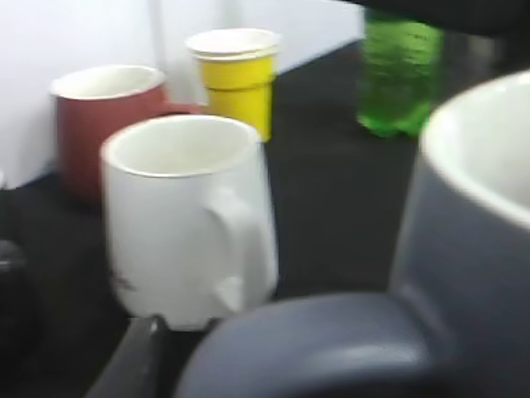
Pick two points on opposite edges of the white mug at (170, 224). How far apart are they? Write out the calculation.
Physical size ≈ 8.6 cm
Edge pixels: (106, 232), (272, 213)
Size in the image = √((272 − 106)² + (232 − 213)²) = 167 px
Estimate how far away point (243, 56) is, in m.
0.530
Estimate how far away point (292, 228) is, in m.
0.417
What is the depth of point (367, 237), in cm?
40.0
